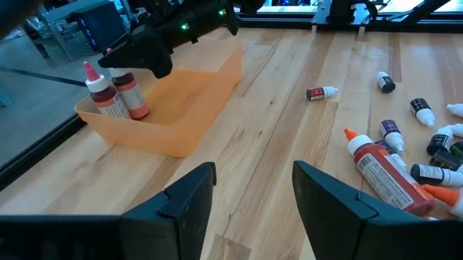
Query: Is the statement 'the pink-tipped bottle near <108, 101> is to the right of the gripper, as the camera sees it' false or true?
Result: false
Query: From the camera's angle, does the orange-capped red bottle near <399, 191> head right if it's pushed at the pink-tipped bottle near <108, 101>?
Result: no
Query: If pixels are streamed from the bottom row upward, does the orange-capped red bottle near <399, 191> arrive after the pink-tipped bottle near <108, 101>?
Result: no
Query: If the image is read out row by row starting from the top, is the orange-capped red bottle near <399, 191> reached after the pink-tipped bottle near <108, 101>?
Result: yes
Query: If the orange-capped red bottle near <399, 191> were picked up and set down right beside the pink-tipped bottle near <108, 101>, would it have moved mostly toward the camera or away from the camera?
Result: away from the camera
